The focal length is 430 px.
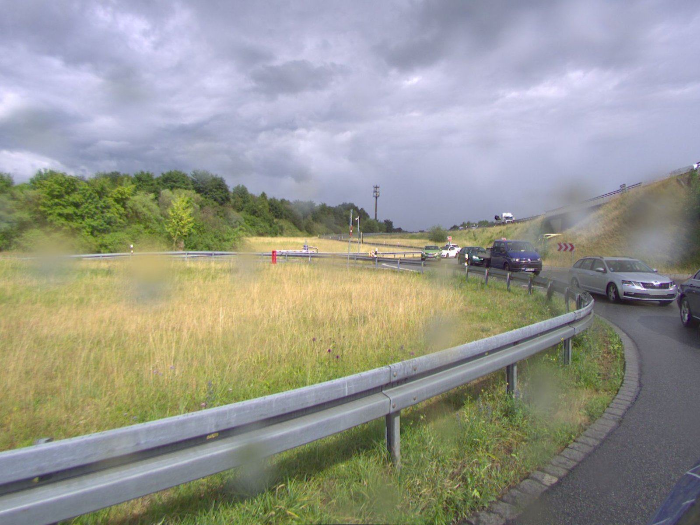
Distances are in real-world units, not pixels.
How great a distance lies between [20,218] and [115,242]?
9136mm

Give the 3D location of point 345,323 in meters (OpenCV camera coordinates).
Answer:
(-0.09, 1.30, 9.60)

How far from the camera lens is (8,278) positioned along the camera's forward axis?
72.1 ft

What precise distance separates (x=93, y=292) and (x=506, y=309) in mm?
17207

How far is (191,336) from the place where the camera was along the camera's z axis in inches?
371

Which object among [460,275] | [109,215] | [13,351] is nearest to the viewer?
[13,351]

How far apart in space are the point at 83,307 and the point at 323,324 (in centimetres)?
1060

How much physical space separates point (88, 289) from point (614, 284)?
21295mm

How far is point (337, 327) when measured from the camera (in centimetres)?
913

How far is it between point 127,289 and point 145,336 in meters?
12.8

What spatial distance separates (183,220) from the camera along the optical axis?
48734 millimetres

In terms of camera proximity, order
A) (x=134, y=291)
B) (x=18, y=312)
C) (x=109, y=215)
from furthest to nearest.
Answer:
(x=109, y=215)
(x=134, y=291)
(x=18, y=312)

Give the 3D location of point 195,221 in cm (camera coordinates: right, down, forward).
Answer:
(-1925, -498, 5411)

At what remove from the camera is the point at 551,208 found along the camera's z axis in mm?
78328

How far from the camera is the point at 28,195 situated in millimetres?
47432

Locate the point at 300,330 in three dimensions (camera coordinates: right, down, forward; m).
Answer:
(-1.05, 1.39, 9.27)

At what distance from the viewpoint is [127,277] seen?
81.3 ft

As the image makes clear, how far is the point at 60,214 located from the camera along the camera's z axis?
46247mm

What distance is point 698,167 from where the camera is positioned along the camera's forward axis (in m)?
32.2

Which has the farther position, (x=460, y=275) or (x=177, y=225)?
(x=177, y=225)

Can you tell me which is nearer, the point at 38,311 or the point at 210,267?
the point at 38,311

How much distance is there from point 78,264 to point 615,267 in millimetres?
30599

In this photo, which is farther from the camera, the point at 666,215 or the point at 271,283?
the point at 666,215
